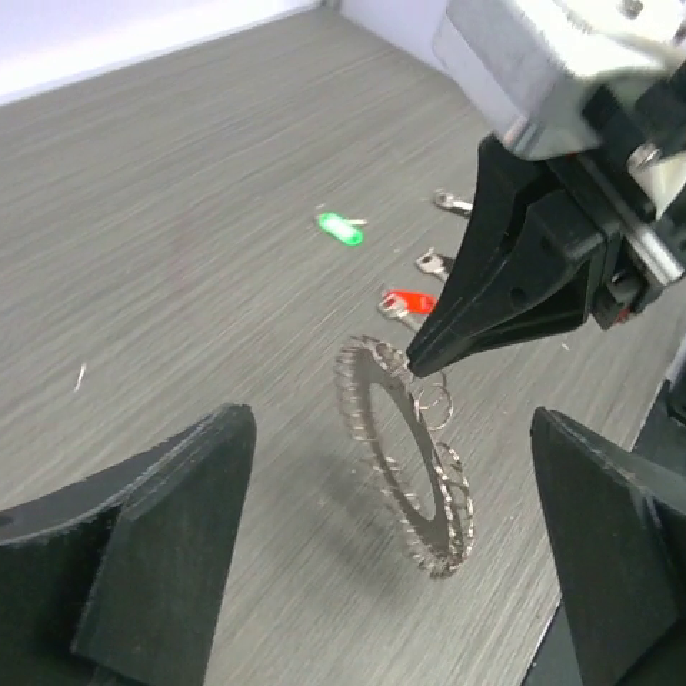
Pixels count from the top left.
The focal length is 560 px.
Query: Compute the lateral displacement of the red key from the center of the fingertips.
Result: Right by 2.1cm
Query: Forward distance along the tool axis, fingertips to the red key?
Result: Roughly 28.9cm
